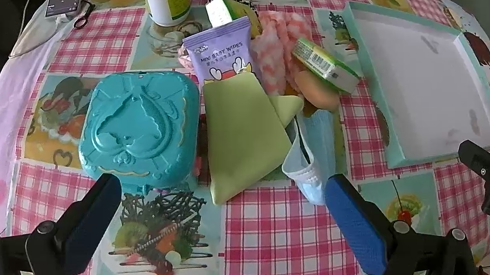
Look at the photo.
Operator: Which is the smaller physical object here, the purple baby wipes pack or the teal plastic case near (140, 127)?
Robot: The purple baby wipes pack
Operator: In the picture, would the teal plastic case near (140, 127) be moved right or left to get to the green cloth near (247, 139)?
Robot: Right
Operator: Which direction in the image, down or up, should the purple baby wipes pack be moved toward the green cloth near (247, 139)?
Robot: Down
